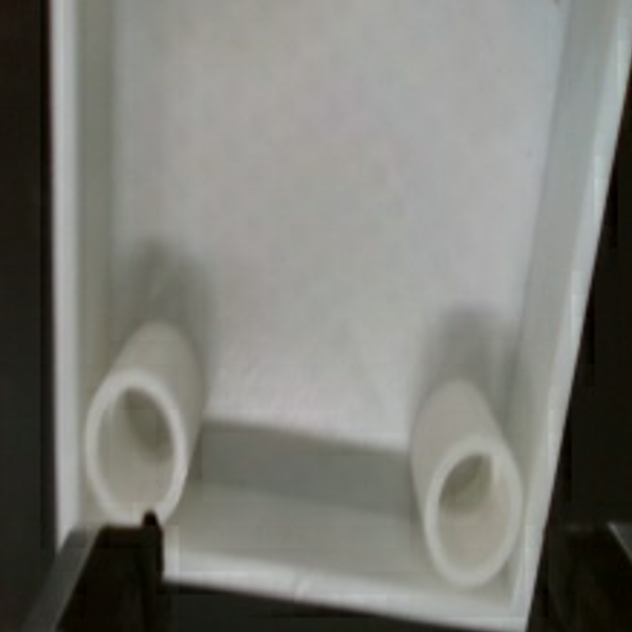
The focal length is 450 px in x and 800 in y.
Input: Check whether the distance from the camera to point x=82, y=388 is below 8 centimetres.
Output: no
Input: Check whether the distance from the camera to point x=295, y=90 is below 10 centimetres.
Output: no
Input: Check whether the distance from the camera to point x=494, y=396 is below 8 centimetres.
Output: no
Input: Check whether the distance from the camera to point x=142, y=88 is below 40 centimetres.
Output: yes
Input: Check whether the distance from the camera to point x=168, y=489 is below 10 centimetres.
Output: no
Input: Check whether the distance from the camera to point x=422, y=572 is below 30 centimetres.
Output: yes
